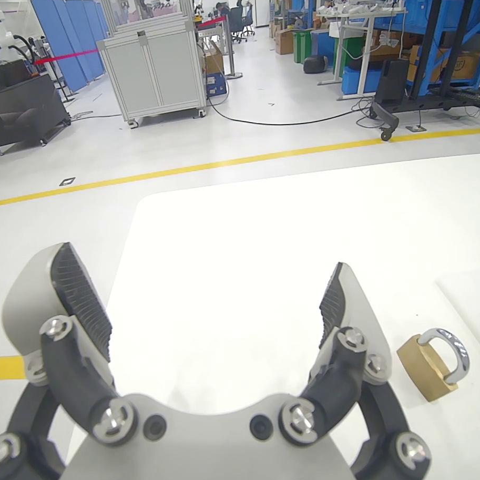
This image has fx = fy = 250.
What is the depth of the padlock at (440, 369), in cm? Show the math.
True size ≈ 4.5 cm
Edge pixels: (422, 334), (452, 391)
Size in pixels = √((452 - 422)² + (391 - 334)²) = 64 px
Distance from the camera = focal length · true size / size in pixels = 250 · 4.5 / 64 = 17.6 cm
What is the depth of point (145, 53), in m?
2.43
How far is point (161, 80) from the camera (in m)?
2.61
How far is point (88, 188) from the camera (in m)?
2.08
